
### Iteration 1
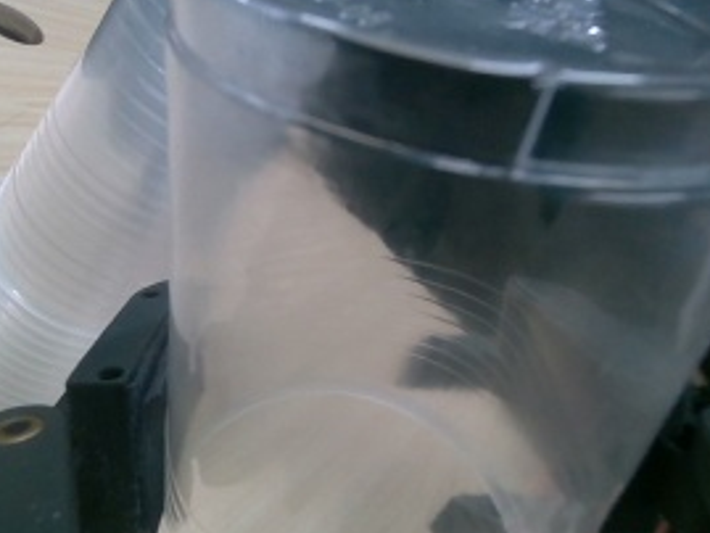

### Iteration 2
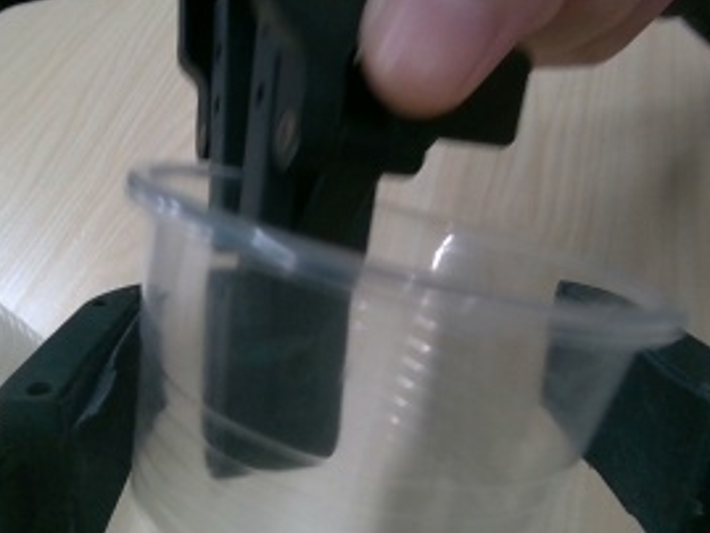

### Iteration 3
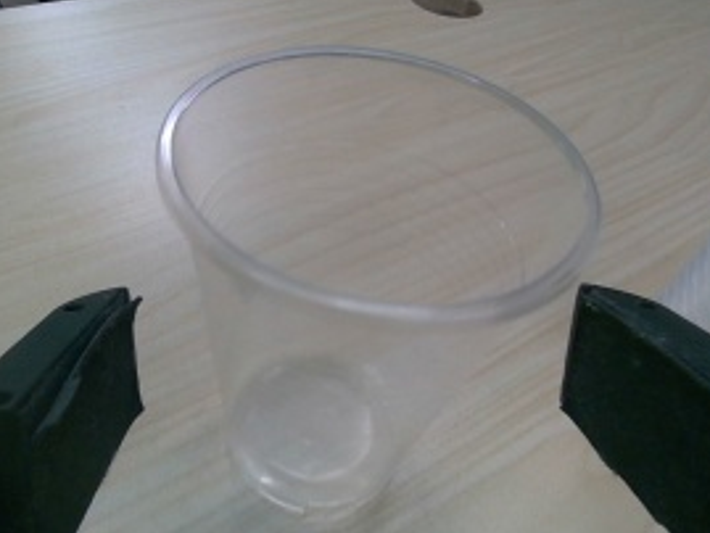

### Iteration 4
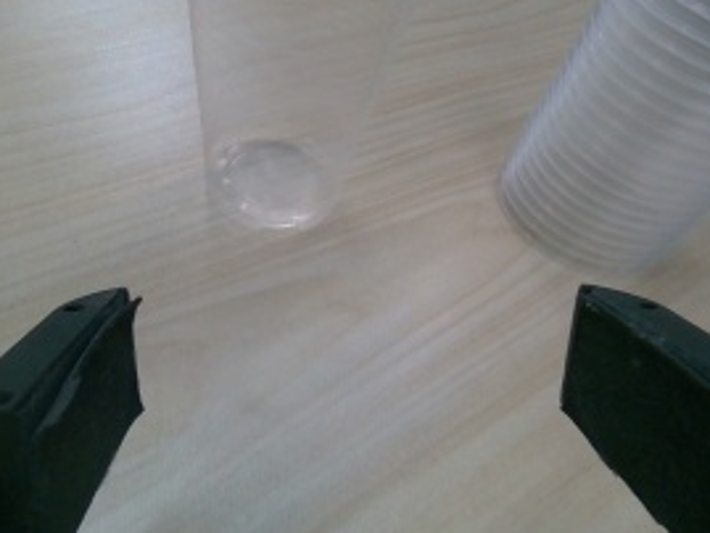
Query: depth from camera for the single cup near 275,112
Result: 15.2 centimetres
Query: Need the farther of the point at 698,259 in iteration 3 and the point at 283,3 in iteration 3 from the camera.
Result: the point at 283,3 in iteration 3
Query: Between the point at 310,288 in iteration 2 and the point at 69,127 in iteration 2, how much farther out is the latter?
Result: 28.8 centimetres
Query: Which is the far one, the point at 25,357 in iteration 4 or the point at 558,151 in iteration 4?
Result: the point at 558,151 in iteration 4
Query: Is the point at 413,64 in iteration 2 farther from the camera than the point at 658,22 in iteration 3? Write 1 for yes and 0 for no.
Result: 0
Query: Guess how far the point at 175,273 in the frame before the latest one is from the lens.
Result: 19.0 centimetres
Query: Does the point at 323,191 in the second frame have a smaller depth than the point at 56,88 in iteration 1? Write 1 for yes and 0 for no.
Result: 1
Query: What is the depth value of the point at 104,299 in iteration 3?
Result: 8.7 centimetres
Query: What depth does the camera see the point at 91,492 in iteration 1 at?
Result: 7.0 centimetres
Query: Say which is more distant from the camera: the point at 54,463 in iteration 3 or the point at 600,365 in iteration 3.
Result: the point at 600,365 in iteration 3
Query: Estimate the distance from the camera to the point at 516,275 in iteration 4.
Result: 21.4 centimetres
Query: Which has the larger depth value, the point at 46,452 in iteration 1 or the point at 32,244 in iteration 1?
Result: the point at 32,244 in iteration 1
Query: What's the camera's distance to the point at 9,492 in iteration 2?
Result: 5.8 centimetres
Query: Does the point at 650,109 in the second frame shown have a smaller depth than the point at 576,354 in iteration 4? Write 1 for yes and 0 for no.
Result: 0
